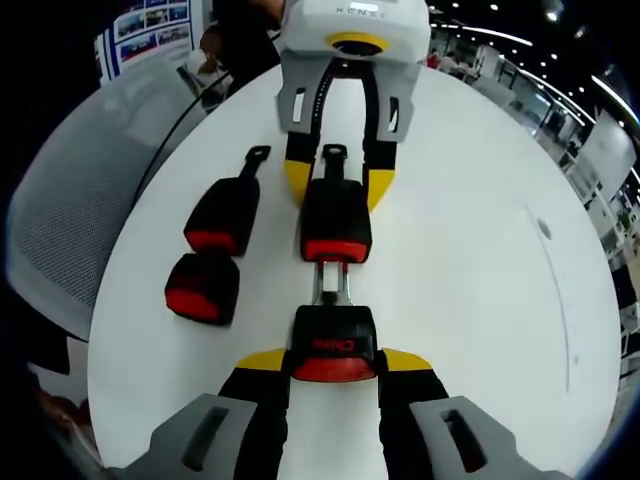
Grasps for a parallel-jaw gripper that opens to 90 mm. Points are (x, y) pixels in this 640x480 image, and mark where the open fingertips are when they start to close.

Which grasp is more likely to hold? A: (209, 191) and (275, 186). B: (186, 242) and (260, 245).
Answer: B

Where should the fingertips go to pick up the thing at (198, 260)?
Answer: [[187, 246], [258, 246]]

